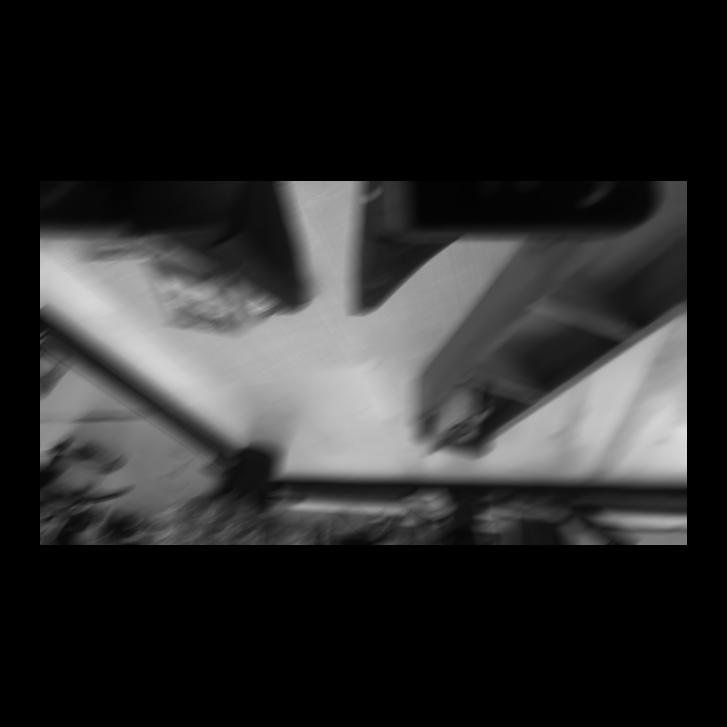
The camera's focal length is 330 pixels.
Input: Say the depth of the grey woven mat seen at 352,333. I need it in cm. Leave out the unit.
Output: 28.9
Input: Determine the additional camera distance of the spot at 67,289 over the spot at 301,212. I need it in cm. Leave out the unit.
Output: 8.4
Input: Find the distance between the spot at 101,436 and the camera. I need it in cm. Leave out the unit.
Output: 284.8
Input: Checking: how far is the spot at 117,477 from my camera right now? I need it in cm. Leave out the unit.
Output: 375.9
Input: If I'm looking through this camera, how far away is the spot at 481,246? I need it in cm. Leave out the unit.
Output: 21.1
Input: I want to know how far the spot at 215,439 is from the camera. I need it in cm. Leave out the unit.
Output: 51.9
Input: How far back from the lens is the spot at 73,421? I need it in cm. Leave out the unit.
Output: 264.1
